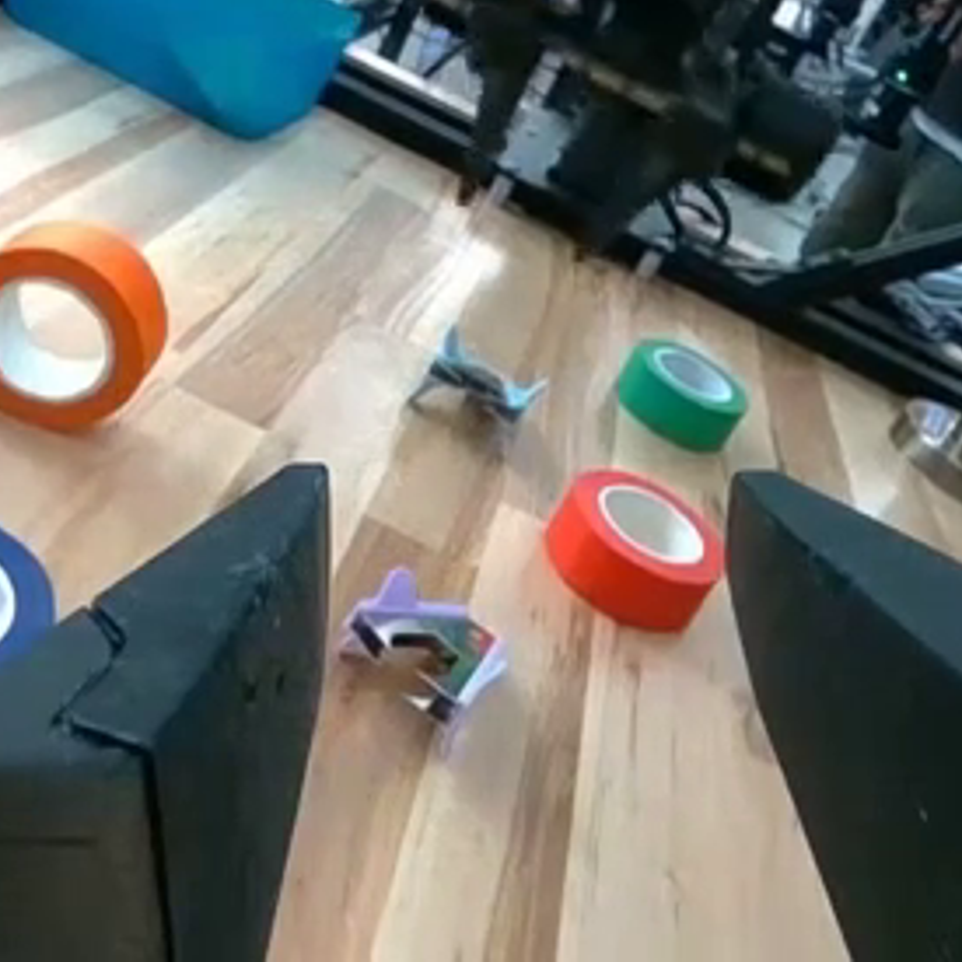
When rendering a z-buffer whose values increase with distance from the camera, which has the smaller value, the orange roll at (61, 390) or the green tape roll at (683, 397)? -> the orange roll
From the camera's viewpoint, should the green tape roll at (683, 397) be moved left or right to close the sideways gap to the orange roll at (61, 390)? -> left
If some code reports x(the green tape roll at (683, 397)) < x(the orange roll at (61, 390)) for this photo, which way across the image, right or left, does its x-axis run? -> left
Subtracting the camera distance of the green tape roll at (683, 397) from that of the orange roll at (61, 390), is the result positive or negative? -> negative
